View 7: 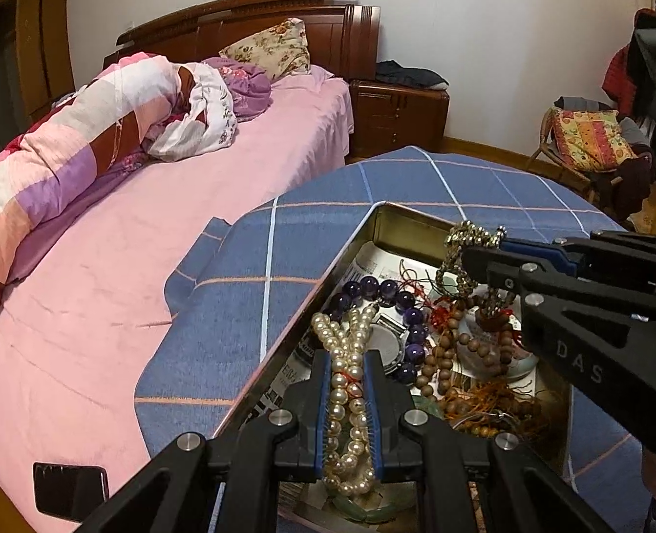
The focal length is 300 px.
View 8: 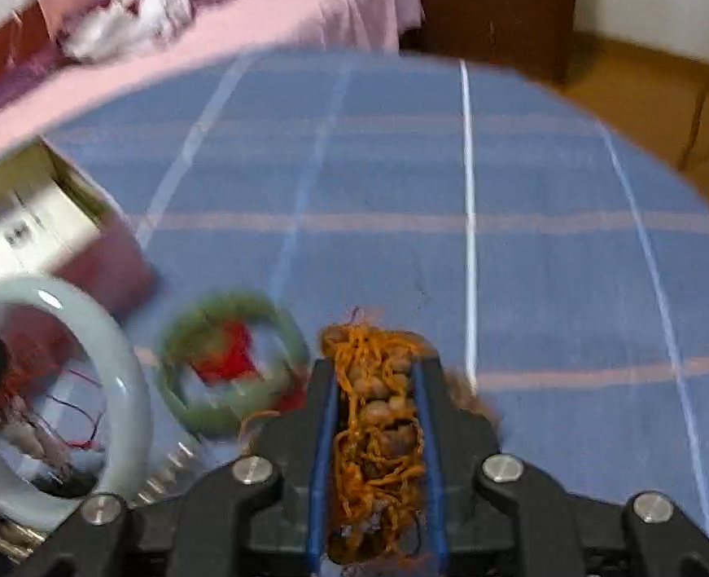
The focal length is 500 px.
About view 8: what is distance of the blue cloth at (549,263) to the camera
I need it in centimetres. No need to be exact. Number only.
22
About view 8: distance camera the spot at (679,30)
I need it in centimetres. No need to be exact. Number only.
145
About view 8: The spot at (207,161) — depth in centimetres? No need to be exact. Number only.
30
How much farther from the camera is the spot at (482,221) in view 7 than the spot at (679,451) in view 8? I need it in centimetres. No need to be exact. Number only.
12
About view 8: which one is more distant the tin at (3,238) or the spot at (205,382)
tin at (3,238)
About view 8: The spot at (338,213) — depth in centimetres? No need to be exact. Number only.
26
